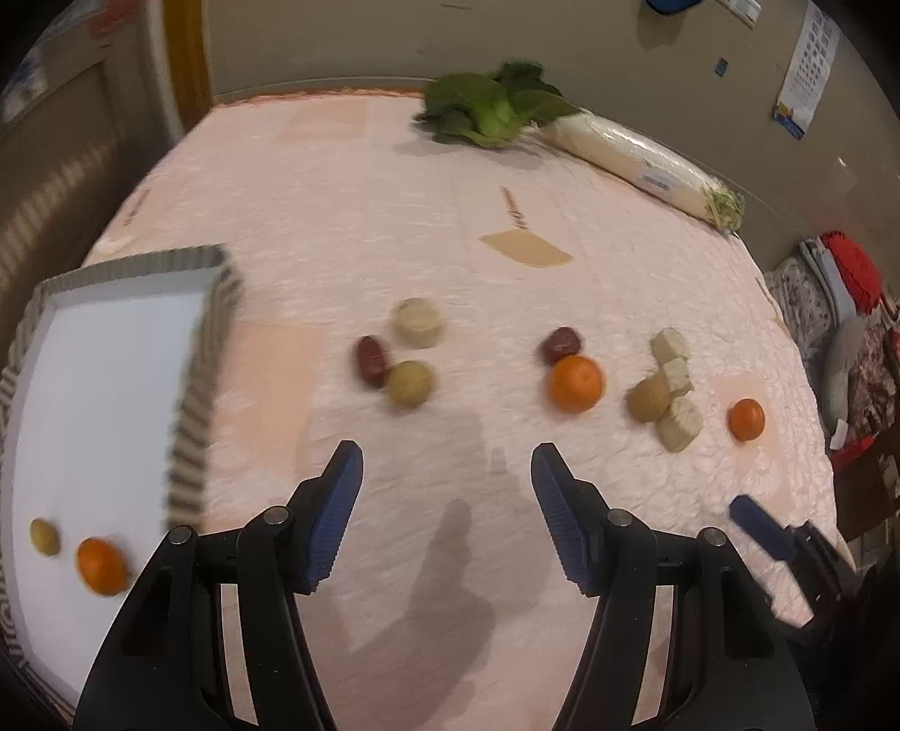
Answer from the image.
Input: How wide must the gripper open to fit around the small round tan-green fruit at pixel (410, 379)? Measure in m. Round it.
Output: Maybe 0.02 metres.
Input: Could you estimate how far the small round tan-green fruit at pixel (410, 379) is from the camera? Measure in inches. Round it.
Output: The depth is 7 inches.
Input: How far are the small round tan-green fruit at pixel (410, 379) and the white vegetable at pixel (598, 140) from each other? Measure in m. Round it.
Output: They're about 0.37 metres apart.
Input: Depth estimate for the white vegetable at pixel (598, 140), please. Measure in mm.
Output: About 317 millimetres from the camera.
